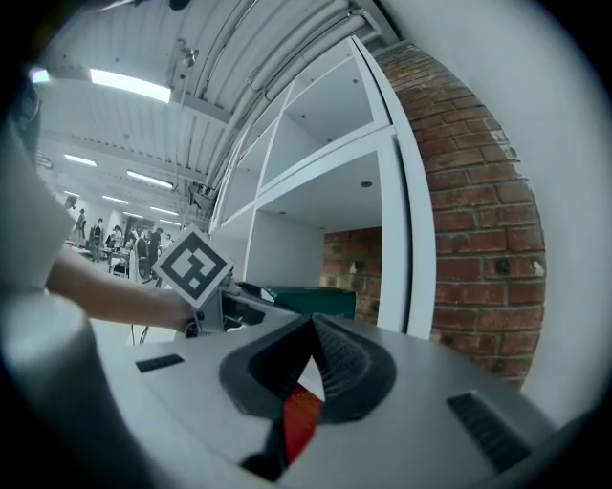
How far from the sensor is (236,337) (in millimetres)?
64

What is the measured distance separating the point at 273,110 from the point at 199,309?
0.896 m

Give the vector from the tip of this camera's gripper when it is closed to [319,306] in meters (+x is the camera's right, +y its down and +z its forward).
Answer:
(0.023, 0.042, 0.102)

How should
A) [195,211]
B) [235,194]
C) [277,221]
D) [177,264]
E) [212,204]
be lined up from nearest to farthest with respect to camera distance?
[177,264]
[277,221]
[235,194]
[195,211]
[212,204]

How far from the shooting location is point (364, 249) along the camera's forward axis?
1.396 feet

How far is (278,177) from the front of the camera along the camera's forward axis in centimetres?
24.6

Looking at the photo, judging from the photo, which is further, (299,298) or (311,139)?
(311,139)

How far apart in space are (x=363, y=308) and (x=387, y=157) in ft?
1.312

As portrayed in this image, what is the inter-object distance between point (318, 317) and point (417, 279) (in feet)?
0.241

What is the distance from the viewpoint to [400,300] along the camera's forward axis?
0.083 m

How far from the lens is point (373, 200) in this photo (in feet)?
0.678

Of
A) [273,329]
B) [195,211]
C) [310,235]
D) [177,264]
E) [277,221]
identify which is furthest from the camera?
[195,211]

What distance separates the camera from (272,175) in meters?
0.322

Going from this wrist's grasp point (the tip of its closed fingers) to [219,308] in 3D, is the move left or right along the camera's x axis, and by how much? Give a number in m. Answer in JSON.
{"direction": "left", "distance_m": 0.089}

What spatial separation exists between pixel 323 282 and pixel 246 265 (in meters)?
0.319

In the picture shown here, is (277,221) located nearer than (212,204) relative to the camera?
Yes

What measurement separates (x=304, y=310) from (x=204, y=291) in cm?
13.4

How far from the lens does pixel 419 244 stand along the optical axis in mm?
84

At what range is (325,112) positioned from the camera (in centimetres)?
33.9

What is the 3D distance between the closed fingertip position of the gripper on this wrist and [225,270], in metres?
0.089

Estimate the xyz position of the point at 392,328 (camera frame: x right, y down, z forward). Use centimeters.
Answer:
(5.6, 5.7, 8.1)

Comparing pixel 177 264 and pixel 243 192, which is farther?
pixel 243 192

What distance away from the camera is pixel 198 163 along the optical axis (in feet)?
7.734

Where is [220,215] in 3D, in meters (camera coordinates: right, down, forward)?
(-0.403, -0.127, 0.592)

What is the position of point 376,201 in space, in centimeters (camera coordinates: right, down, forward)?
(10.6, -6.5, 21.1)

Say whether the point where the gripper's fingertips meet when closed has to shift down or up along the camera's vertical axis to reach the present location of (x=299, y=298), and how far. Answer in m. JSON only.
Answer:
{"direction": "down", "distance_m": 0.025}

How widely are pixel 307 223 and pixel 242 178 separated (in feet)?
1.745
